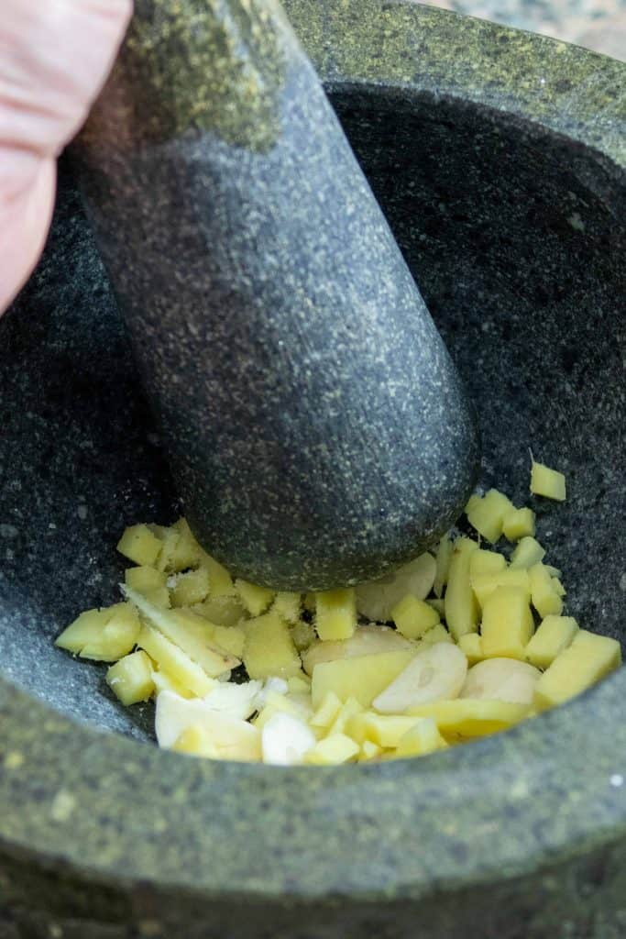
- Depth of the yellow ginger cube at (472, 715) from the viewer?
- 0.311m
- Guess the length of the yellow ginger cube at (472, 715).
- 0.018m
